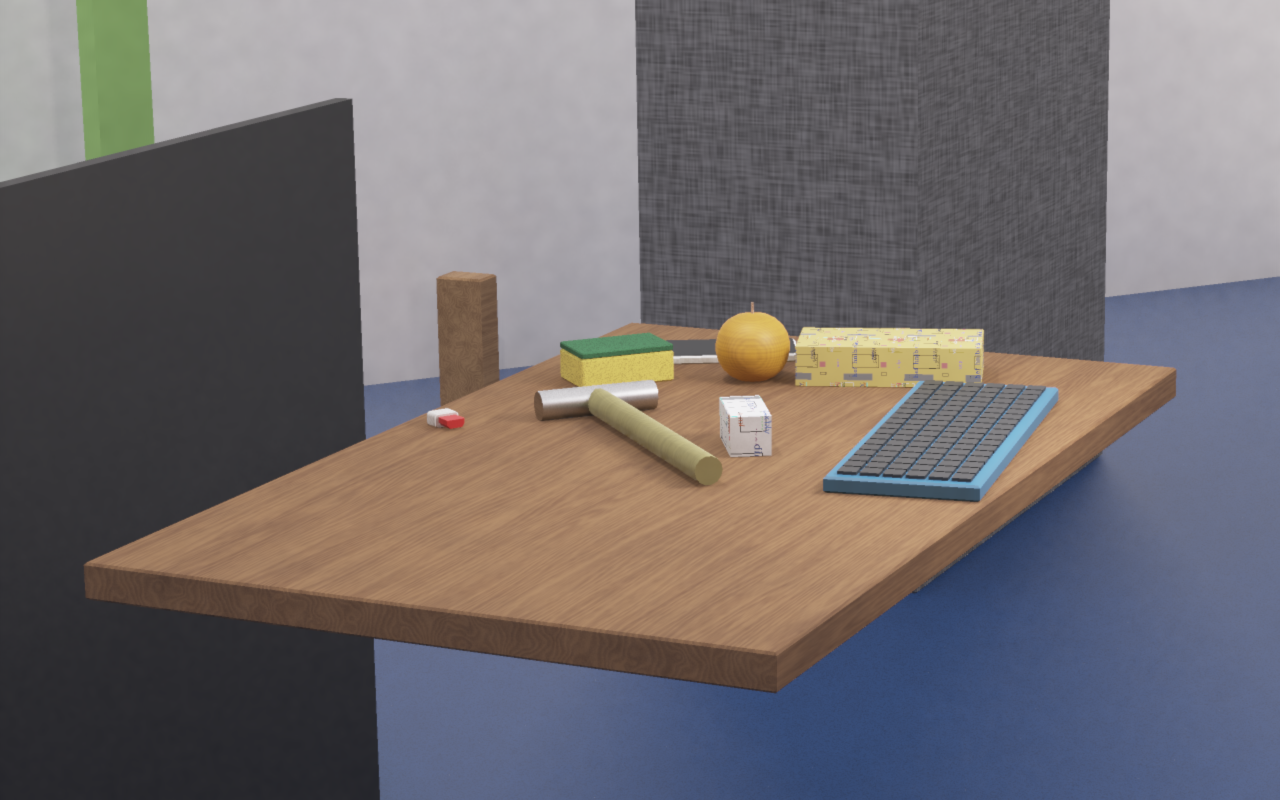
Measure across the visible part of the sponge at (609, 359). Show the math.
True span: about 10.5 cm
Edge pixels: (561, 363), (672, 356)
Span in pixels = sqrt((672 - 561)^2 + (363 - 356)^2) = 111 px
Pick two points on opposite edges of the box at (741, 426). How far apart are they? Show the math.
True span: about 4.3 cm
Edge pixels: (720, 427), (770, 425)
Span in pixels = sqrt((770 - 720)^2 + (427 - 425)^2) = 50 px
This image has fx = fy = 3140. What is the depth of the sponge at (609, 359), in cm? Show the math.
Distance = focal length * true span / span in pixels = 3140 * 10.5 / 111 = 297.0 cm
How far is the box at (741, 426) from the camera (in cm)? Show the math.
Distance = focal length * true span / span in pixels = 3140 * 4.3 / 50 = 270.0 cm
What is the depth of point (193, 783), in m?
3.17
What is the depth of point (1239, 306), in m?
6.38
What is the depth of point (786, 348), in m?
2.94
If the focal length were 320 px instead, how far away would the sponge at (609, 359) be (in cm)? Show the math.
Distance = focal length * true span / span in pixels = 320 * 10.5 / 111 = 30.3 cm
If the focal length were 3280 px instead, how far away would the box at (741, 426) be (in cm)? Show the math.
Distance = focal length * true span / span in pixels = 3280 * 4.3 / 50 = 282.1 cm
